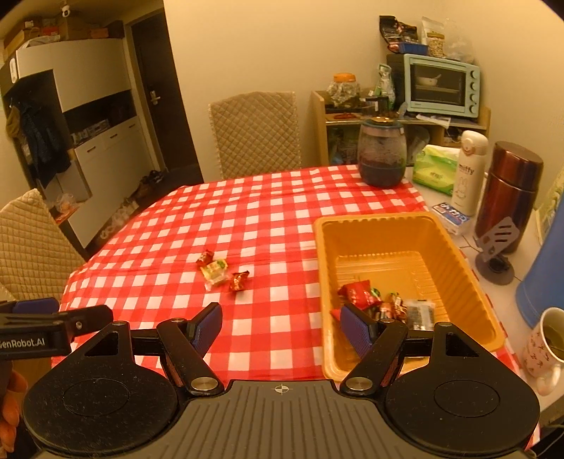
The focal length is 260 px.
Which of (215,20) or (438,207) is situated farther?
(215,20)

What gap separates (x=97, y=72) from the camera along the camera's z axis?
1760 millimetres

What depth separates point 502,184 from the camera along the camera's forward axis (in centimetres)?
33.5

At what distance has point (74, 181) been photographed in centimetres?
177.5

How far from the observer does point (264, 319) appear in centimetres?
36.6

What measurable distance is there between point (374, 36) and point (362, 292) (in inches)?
56.99

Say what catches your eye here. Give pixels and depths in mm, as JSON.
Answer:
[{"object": "shallow orange plastic tray", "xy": [454, 247], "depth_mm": 331}]

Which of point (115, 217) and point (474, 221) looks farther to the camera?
point (115, 217)

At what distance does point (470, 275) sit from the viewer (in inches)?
11.20

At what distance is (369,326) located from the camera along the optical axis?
0.316ft

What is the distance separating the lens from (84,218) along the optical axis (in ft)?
6.05

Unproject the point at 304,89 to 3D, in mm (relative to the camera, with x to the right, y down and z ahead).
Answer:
(132, -840, 1262)

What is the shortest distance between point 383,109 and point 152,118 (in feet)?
9.36

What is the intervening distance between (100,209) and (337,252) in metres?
2.45

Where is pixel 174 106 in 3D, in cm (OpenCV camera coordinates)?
(-128.1, -165.7, 268.7)

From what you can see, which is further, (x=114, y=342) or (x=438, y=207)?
(x=438, y=207)

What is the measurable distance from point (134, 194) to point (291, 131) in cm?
214.9

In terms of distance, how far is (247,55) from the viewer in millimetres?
1156
